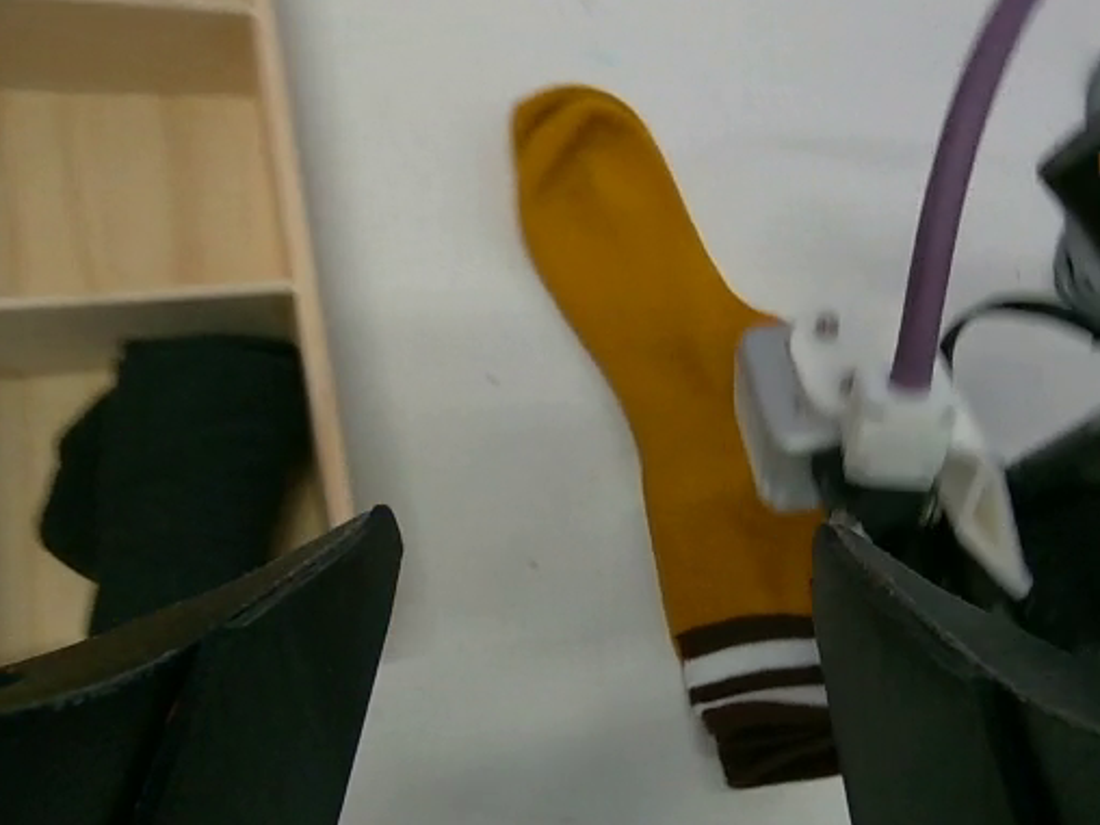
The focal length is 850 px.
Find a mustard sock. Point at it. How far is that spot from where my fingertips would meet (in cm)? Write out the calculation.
Where the fingertips would meet: at (601, 537), depth ≈ 14.9 cm
Mustard sock: at (626, 269), depth ≈ 37.0 cm
Forward = object depth - fingertip depth = 37.0 - 14.9 = 22.1 cm
Right of the fingertips ≈ 0.2 cm
Down from the fingertips ≈ -9.0 cm
Total distance = √(forward² + right² + down²) = √(22.1² + 0.2² + (-9.0)²) = 23.9 cm
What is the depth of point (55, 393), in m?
0.274
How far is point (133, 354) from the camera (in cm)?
24.4
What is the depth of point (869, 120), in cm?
47.0
